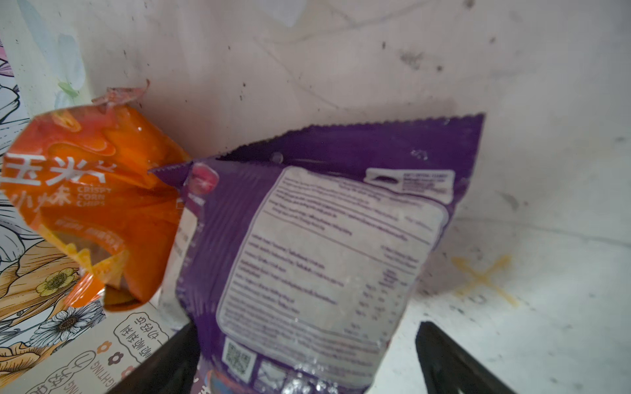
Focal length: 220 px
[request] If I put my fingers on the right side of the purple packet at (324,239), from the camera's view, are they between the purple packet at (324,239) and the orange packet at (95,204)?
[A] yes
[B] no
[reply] B
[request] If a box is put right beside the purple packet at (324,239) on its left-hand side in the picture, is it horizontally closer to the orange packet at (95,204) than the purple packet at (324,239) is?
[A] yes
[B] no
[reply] A
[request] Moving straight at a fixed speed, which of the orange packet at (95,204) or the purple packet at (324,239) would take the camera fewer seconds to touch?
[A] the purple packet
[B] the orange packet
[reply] A
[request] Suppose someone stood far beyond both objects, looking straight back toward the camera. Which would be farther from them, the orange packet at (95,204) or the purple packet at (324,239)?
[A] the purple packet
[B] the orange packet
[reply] A
